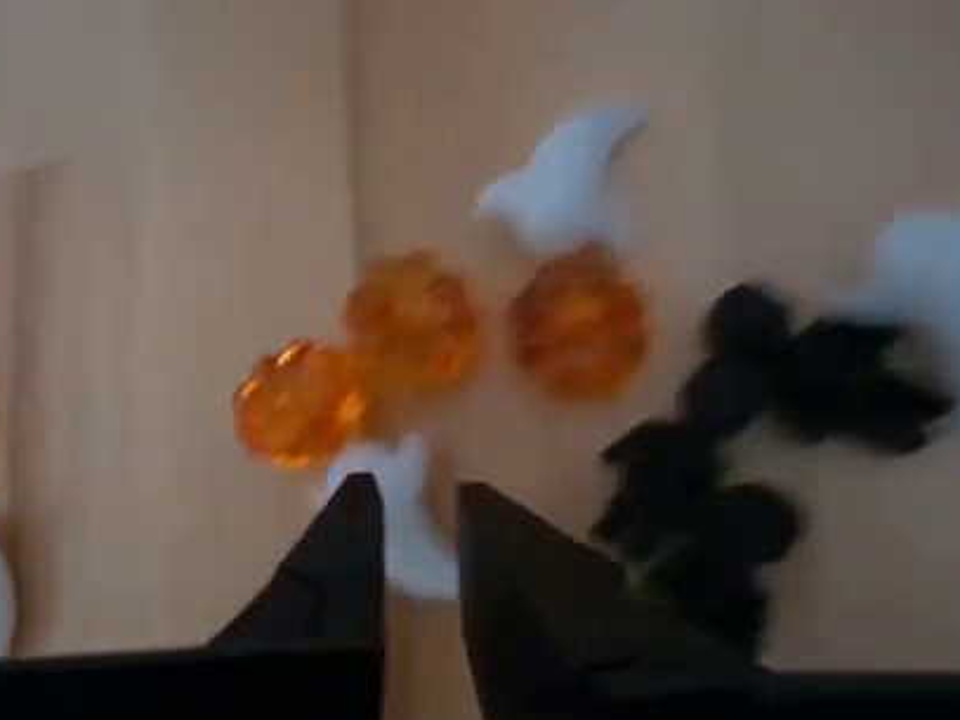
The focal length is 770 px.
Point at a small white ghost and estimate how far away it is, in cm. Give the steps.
Position in the image: (404, 482)
Endpoints: (370, 441), (408, 595)
Apparent size = sqrt((408 - 370)^2 + (595 - 441)^2) = 159 px
Real size: about 2.7 cm
Distance from the camera = focal length * real size / apparent size = 770 * 2.7 / 159 = 13.1 cm
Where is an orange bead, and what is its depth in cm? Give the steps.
Position in the image: (307, 402)
Endpoints: (240, 436), (358, 377)
Apparent size = sqrt((358 - 240)^2 + (436 - 377)^2) = 132 px
Real size: about 2.3 cm
Distance from the camera = focal length * real size / apparent size = 770 * 2.3 / 132 = 13.4 cm
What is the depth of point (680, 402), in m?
0.12
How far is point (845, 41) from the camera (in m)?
0.13
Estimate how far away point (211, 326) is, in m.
0.15
